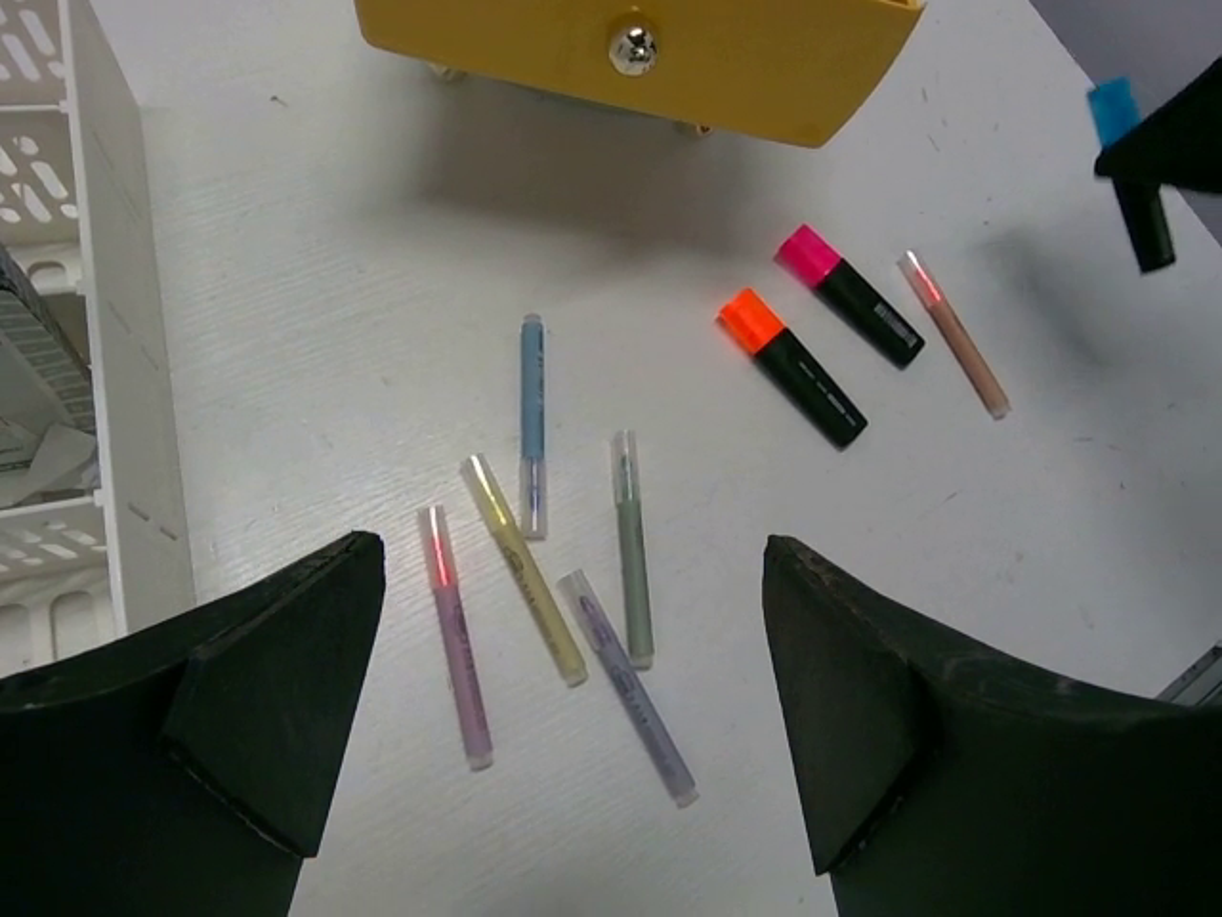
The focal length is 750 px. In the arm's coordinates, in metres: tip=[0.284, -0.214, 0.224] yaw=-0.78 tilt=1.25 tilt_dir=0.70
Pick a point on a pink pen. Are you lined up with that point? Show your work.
Pink pen: pixel (457, 633)
Spot straight below the gripper: (467, 659)
Gap right in the image ≈ -0.006 m
Gap up in the image ≈ 0.011 m
Image right, in the arm's axes = (cos(yaw), sin(yaw)) = (cos(-0.78), sin(-0.78)) = (0.711, -0.703)
Image up, in the arm's axes = (-sin(yaw), cos(yaw)) = (0.703, 0.711)
Move = gap right × image right + gap up × image up = -0.006 × (0.711, -0.703) + 0.011 × (0.703, 0.711) = (0.003, 0.012) m
Target = tip + move = (0.284, -0.214) + (0.003, 0.012) = (0.287, -0.202) m
Length of the move = √(0.003² + 0.012²) = 0.012 m
Lined up (within 0.02 m)? 0.012 < 0.02, so yes
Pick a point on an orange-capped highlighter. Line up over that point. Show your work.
Orange-capped highlighter: pixel (791, 365)
Spot straight below the gripper: (467, 659)
Gap right in the image ≈ 0.168 m
Gap up in the image ≈ 0.164 m
Image right, in the arm's axes = (cos(yaw), sin(yaw)) = (cos(-0.78), sin(-0.78)) = (0.711, -0.703)
Image up, in the arm's axes = (-sin(yaw), cos(yaw)) = (0.703, 0.711)
Move = gap right × image right + gap up × image up = 0.168 × (0.711, -0.703) + 0.164 × (0.703, 0.711) = (0.235, -0.002) m
Target = tip + move = (0.284, -0.214) + (0.235, -0.002) = (0.519, -0.216) m
Length of the move = √(0.235² + (-0.002)²) = 0.235 m
Lined up to begin with (within 0.02 m)? 0.235 ≥ 0.02, so no
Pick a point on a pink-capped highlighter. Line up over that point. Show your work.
Pink-capped highlighter: pixel (852, 297)
Spot straight below the gripper: (467, 659)
Gap right in the image ≈ 0.213 m
Gap up in the image ≈ 0.215 m
Image right, in the arm's axes = (cos(yaw), sin(yaw)) = (cos(-0.78), sin(-0.78)) = (0.711, -0.703)
Image up, in the arm's axes = (-sin(yaw), cos(yaw)) = (0.703, 0.711)
Move = gap right × image right + gap up × image up = 0.213 × (0.711, -0.703) + 0.215 × (0.703, 0.711) = (0.303, 0.003) m
Target = tip + move = (0.284, -0.214) + (0.303, 0.003) = (0.587, -0.211) m
Length of the move = √(0.303² + 0.003²) = 0.303 m
Lined up to begin with (within 0.02 m)? 0.303 ≥ 0.02, so no
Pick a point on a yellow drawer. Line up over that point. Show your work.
Yellow drawer: pixel (631, 58)
Spot straight below the gripper: (467, 659)
Gap right in the image ≈ 0.037 m
Gap up in the image ≈ 0.223 m
Image right, in the arm's axes = (cos(yaw), sin(yaw)) = (cos(-0.78), sin(-0.78)) = (0.711, -0.703)
Image up, in the arm's axes = (-sin(yaw), cos(yaw)) = (0.703, 0.711)
Move = gap right × image right + gap up × image up = 0.037 × (0.711, -0.703) + 0.223 × (0.703, 0.711) = (0.183, 0.133) m
Target = tip + move = (0.284, -0.214) + (0.183, 0.133) = (0.467, -0.081) m
Length of the move = √(0.183² + 0.133²) = 0.226 m
Lined up to begin with (within 0.02 m)? 0.226 ≥ 0.02, so no
